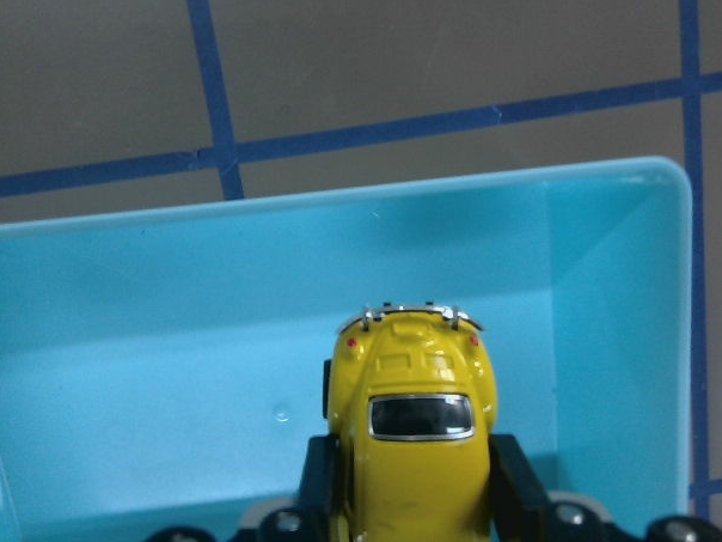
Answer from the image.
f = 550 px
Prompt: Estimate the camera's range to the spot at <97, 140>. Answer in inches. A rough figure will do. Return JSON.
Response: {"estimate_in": 11}

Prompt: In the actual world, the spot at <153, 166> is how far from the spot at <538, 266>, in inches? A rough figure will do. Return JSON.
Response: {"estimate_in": 8}

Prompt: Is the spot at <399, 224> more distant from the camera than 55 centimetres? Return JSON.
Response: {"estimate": false}

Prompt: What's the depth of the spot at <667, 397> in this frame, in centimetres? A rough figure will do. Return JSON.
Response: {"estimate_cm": 21}

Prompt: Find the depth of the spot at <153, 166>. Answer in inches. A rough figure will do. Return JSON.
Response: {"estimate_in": 11}

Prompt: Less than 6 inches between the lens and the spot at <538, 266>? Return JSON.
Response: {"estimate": false}

